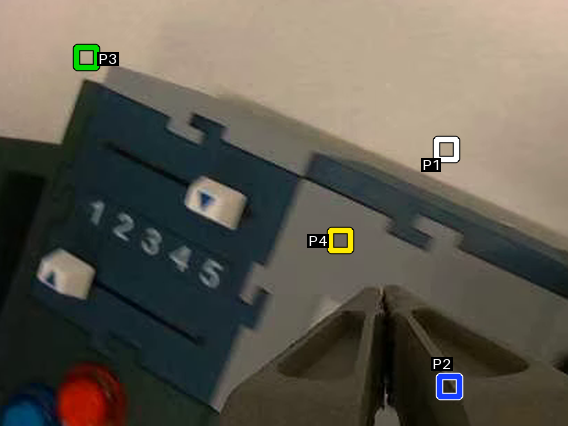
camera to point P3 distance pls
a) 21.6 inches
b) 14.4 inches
b)

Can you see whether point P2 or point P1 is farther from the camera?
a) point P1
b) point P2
a)

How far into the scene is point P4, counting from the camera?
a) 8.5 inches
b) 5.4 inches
a)

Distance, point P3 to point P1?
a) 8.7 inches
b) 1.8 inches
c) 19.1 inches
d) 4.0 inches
a)

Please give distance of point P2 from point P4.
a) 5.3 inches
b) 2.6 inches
a)

